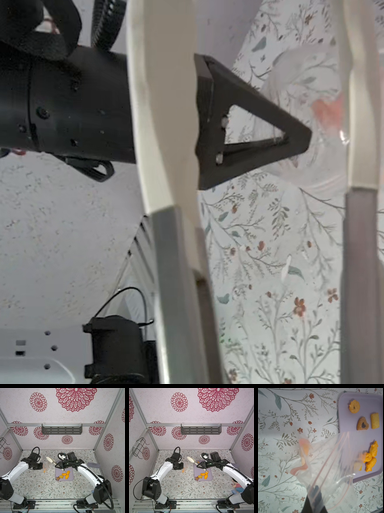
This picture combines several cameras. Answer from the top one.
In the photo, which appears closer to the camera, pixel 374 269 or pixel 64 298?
pixel 374 269

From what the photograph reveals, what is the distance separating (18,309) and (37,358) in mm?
424

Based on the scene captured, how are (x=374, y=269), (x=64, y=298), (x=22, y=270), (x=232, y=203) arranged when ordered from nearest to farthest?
(x=374, y=269)
(x=232, y=203)
(x=22, y=270)
(x=64, y=298)

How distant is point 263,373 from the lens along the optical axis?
1.396 feet

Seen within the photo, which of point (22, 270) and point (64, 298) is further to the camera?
point (64, 298)

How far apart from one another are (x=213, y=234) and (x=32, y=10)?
423 mm

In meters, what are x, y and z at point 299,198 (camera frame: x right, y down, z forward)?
(0.127, 0.006, 0.448)

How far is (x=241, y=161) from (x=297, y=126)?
0.04 metres

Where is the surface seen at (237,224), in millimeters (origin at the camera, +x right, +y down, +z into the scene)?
(65, 42, 538)

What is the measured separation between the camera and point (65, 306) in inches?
32.82

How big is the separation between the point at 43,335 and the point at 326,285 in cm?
29.0

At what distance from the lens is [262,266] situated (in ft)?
1.55

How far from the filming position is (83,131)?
0.717 feet

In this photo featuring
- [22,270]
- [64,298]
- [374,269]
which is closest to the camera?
[374,269]

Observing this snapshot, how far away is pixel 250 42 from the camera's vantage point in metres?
0.62

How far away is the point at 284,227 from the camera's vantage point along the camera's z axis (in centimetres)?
45.7

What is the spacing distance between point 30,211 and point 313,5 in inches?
21.02

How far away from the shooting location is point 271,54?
1.865 feet

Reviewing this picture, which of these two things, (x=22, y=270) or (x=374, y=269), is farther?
(x=22, y=270)

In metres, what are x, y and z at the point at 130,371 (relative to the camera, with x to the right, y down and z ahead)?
(-0.063, 0.183, 0.443)

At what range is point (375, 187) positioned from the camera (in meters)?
0.07

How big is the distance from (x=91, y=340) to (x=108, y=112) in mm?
307

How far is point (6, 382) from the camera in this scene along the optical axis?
15.61 inches
